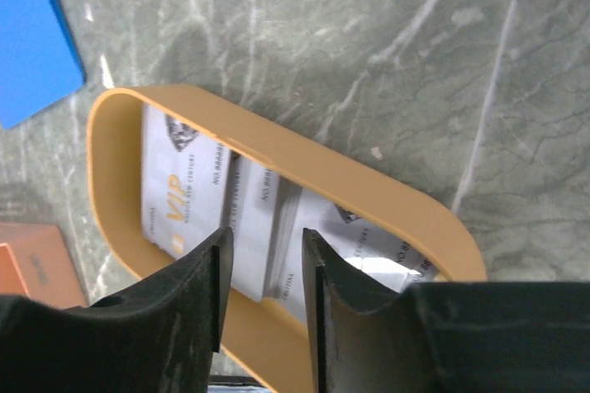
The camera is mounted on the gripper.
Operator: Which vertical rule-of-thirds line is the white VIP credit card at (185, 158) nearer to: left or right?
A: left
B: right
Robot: A
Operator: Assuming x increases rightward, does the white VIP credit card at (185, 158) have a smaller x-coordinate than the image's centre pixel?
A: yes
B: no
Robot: A
